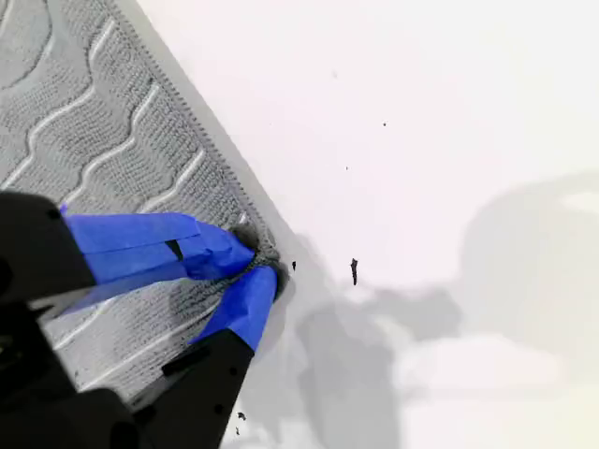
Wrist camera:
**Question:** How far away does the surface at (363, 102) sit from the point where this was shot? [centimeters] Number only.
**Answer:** 13.2

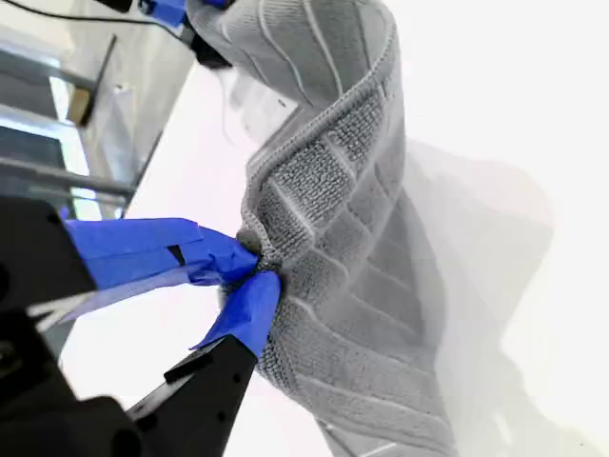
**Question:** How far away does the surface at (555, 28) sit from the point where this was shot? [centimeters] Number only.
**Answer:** 23.5

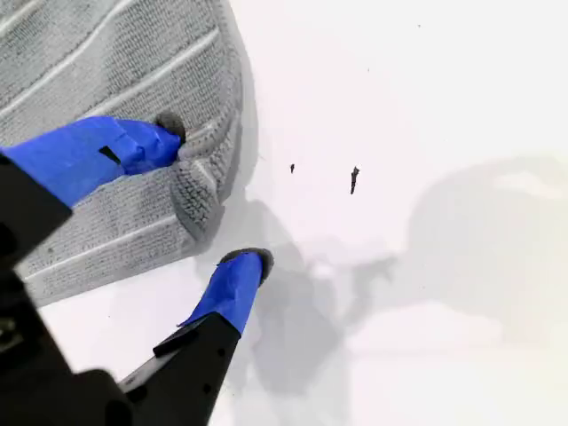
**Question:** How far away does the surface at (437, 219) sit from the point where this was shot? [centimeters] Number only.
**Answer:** 12.6

